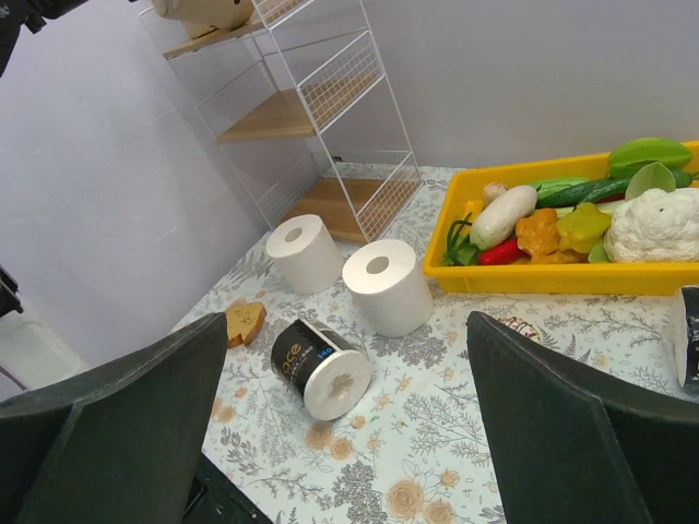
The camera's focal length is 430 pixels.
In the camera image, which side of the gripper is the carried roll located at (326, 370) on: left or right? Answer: Left.
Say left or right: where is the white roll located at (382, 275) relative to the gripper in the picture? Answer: Right.
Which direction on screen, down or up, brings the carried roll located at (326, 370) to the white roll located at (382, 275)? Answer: Up.
